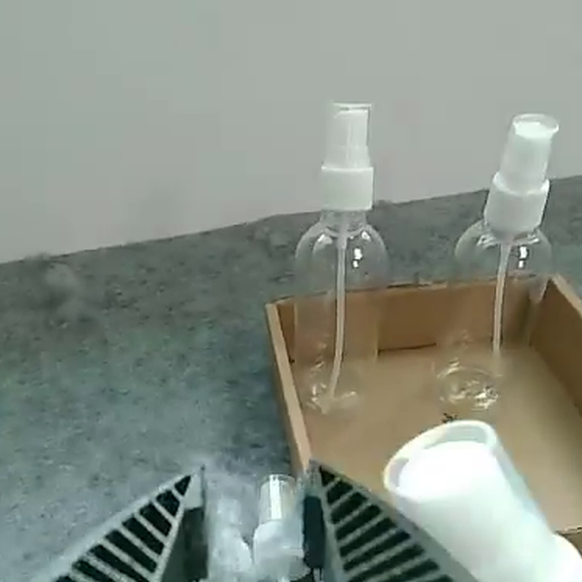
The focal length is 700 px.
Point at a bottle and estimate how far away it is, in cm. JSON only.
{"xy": [342, 258], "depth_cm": 30.1}
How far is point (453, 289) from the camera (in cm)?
32.9
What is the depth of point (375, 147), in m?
0.476
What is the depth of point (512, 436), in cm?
33.6
